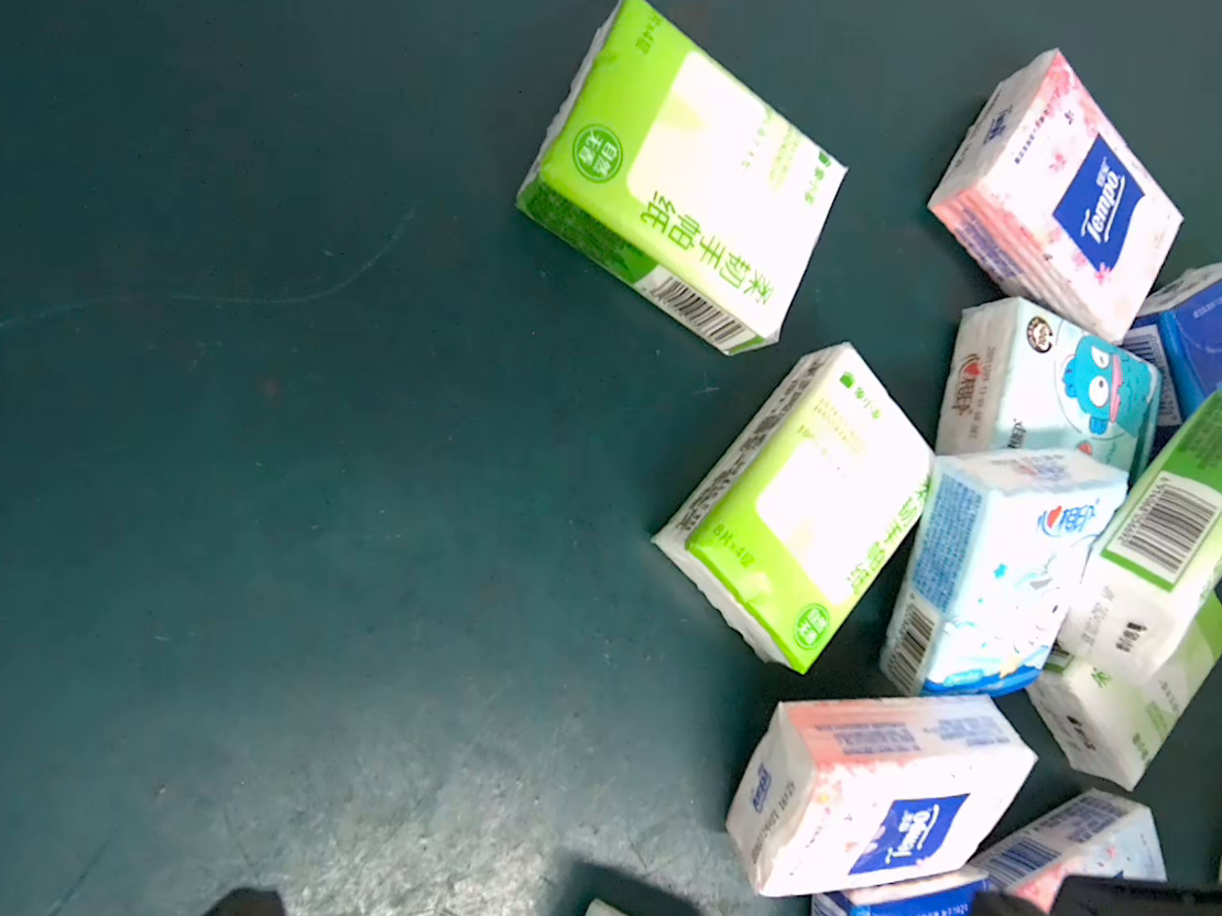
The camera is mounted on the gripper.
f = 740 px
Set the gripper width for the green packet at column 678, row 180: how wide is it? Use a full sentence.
The real width of the green packet at column 678, row 180 is roughly 0.071 meters.
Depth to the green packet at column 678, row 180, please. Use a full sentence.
The camera sees the green packet at column 678, row 180 at a depth of 0.183 meters.
